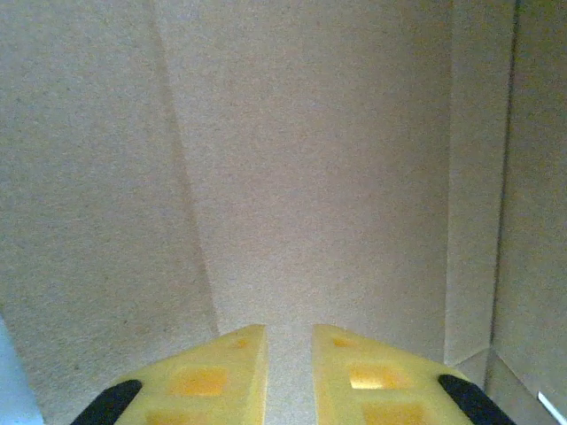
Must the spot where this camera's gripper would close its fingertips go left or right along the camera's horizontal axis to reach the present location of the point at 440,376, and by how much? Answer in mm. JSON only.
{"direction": "right", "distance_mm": 27}

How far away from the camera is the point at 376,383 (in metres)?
0.07

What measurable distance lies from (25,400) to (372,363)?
0.260 ft

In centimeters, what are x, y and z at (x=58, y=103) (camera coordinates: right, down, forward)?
(-4.9, -2.4, 7.5)

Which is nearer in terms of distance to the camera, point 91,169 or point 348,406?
point 348,406

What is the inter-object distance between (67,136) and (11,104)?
1.1cm

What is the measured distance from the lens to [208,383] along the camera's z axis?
0.07 meters

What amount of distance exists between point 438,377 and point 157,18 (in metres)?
0.10

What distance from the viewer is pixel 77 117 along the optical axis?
0.08 meters

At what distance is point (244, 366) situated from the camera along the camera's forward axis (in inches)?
2.70

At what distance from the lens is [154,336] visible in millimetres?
99

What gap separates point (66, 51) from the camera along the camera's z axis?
7.4 centimetres

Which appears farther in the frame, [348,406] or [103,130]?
[103,130]

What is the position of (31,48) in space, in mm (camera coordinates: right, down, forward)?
(-52, -33, 70)

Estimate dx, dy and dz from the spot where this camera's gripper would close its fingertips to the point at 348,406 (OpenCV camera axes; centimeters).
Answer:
(0.9, -0.4, -3.8)

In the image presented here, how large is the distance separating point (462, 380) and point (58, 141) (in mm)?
95

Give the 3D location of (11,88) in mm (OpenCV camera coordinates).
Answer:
(-55, -25, 69)

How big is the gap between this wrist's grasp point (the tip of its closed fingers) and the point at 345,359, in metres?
0.03

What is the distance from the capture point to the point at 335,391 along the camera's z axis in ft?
0.20

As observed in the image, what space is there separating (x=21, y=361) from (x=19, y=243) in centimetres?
2.7

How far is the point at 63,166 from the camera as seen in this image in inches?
3.04

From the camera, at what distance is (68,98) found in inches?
2.99
